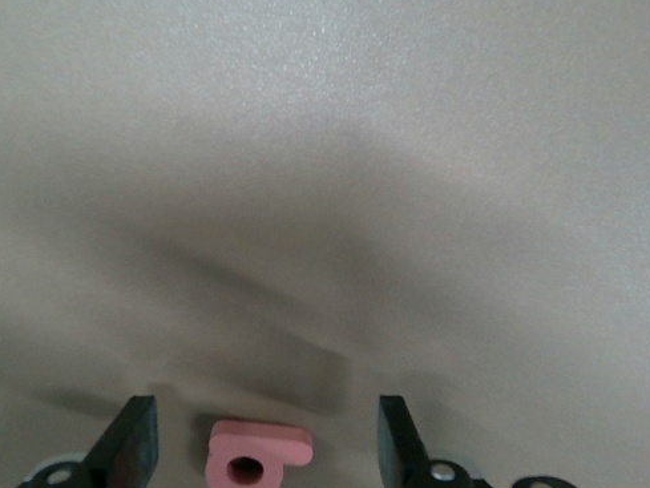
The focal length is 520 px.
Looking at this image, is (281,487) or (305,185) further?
(281,487)

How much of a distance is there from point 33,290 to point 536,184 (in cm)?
15.5

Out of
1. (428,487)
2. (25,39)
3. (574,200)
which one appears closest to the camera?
(428,487)

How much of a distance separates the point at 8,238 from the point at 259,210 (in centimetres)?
7.6

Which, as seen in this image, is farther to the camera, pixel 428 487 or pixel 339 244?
pixel 339 244

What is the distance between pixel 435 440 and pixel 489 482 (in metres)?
0.025

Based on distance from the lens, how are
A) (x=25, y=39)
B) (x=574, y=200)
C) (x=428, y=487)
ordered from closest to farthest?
(x=428, y=487)
(x=25, y=39)
(x=574, y=200)

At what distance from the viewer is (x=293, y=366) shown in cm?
16.5

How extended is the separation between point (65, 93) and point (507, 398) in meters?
0.165

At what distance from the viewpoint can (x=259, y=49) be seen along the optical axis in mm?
141

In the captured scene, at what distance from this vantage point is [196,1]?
137mm

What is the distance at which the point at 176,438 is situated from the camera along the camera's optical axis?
16.8 centimetres

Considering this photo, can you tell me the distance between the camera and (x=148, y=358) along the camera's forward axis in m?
0.161

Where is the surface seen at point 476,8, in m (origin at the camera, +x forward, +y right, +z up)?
(0.143, 0.042, 0.066)

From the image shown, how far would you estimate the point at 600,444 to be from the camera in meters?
0.180

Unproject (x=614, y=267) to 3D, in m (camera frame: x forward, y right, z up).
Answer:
(0.165, 0.090, -0.007)

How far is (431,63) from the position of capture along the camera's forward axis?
0.145 meters

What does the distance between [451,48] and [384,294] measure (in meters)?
0.075

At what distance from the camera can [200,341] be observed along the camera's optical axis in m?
0.161

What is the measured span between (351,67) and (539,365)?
0.111m

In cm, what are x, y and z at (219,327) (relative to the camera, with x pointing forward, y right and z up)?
(16.0, -3.3, -2.6)

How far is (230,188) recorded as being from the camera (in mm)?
150
